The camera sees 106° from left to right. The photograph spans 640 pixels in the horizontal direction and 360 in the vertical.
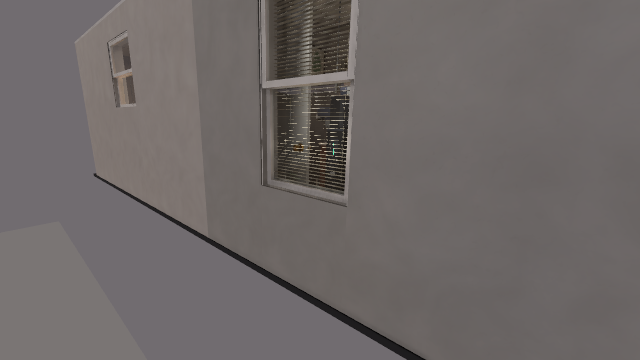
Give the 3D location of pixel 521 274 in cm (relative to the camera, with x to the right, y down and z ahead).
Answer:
(72.1, 33.8, 86.8)

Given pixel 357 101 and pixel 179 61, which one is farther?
pixel 179 61

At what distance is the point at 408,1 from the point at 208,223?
2183 millimetres

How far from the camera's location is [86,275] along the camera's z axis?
6.435 m

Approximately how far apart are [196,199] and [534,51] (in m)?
2.486

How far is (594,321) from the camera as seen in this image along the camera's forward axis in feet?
2.532

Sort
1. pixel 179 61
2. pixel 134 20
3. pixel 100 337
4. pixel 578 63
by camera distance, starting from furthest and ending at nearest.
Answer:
pixel 100 337, pixel 134 20, pixel 179 61, pixel 578 63

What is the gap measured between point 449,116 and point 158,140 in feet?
9.339

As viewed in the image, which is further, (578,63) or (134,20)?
(134,20)

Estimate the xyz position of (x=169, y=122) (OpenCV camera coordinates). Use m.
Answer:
(-1.500, -0.573, 2.417)

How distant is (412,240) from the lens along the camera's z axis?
1.092 meters

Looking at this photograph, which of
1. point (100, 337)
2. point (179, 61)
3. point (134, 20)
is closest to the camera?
point (179, 61)

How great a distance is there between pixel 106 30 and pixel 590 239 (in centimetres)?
480.3

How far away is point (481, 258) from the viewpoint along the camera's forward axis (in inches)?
36.90

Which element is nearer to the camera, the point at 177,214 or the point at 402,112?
the point at 402,112

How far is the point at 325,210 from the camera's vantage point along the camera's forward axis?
54.03 inches

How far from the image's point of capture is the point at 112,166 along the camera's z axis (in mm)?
3931

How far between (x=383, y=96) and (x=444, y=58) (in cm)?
26.2

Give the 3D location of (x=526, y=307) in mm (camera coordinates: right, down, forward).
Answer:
(744, 459, 874)

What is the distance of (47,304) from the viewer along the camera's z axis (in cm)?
539.0

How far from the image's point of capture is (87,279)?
6.276m

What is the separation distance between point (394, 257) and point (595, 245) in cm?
66.3

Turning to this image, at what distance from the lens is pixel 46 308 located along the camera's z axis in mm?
5276
